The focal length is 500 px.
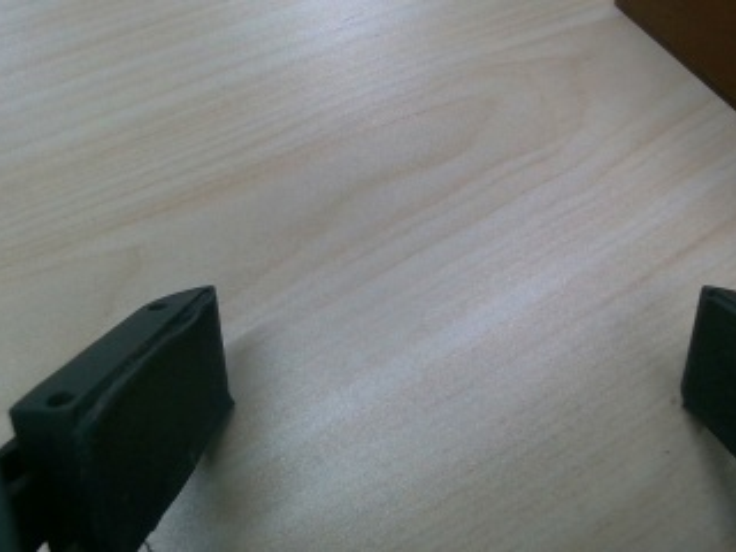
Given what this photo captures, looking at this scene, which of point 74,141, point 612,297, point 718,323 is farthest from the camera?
point 74,141

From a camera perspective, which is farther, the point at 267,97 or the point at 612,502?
the point at 267,97

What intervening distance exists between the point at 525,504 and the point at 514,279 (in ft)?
0.15

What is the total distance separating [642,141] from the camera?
12.6 centimetres

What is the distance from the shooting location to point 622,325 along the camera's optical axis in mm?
103

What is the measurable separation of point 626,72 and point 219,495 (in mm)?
148

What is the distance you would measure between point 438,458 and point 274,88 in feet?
0.35

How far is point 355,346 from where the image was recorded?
0.346 ft

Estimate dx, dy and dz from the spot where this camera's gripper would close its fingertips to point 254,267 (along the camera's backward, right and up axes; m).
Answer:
(-0.003, -0.043, 0.009)

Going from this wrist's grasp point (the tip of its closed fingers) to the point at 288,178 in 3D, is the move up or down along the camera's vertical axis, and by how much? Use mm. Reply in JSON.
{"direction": "up", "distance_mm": 32}

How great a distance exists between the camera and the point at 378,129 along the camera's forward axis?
0.13 m

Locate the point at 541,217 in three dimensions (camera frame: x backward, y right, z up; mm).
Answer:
(-117, 42, 14)

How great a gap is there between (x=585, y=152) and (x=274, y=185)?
8.0 cm

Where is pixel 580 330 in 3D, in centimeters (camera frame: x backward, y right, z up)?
(-10.4, 4.6, -1.2)

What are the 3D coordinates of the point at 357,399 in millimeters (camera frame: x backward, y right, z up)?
(-100, -2, -25)

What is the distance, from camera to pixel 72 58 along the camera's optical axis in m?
0.15

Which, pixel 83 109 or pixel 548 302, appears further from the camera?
pixel 83 109

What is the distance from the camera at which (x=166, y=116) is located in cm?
13.9

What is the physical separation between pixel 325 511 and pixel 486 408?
36 millimetres

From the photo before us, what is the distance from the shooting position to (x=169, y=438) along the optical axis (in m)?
0.07

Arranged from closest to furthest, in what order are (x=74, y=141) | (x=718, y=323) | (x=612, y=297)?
(x=718, y=323)
(x=612, y=297)
(x=74, y=141)

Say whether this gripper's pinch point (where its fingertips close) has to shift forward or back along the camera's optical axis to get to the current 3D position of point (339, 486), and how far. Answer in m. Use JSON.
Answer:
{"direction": "back", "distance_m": 0.019}

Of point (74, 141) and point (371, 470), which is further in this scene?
point (74, 141)

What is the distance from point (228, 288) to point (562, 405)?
0.07 meters

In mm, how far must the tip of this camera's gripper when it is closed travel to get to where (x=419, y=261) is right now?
12

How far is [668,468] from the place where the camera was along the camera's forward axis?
0.09 meters

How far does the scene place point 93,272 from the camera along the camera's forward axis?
118 millimetres
